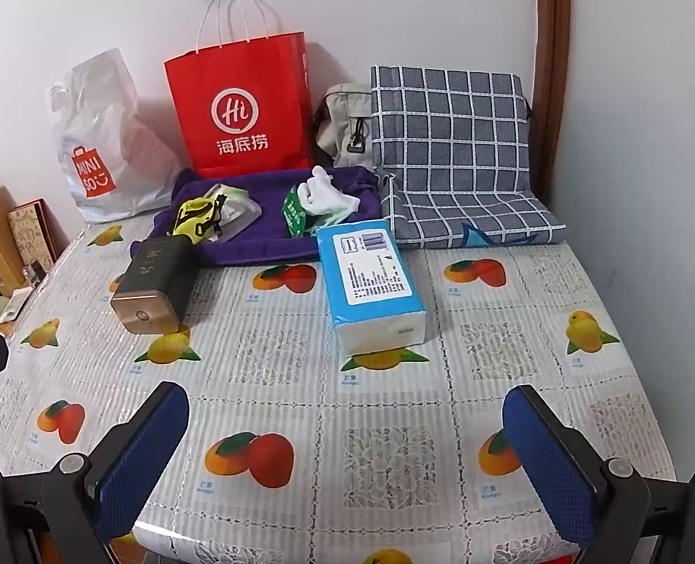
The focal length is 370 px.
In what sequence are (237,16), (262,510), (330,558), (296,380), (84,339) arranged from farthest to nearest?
(237,16) > (84,339) > (296,380) > (262,510) > (330,558)

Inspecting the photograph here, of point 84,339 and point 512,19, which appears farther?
point 512,19

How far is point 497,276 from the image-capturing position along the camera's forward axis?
0.451 m

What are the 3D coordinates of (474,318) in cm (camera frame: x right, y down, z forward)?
(14.6, 4.2, 40.6)

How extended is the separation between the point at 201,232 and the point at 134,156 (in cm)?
22.2

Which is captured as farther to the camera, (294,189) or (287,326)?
(294,189)

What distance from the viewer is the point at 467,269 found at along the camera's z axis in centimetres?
46.4

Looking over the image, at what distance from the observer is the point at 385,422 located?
0.321 m

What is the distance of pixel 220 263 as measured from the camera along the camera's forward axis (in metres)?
0.487

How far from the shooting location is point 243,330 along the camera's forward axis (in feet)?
1.366

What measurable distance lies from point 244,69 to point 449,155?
1.199ft

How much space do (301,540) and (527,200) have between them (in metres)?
0.558

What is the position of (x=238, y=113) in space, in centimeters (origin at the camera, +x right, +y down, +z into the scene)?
(-18.7, -29.1, 57.1)

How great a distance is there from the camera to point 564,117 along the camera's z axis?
0.619 metres

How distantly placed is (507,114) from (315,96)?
370 millimetres

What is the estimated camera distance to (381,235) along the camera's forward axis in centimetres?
43.0

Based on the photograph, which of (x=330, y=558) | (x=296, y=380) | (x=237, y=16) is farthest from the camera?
(x=237, y=16)

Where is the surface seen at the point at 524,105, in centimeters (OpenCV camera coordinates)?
(30.7, -30.6, 53.6)

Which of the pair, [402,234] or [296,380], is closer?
[296,380]

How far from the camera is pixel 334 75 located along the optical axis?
64.2 cm

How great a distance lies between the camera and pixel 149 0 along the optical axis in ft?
1.618

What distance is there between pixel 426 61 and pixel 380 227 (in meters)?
0.427

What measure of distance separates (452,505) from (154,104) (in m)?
0.844
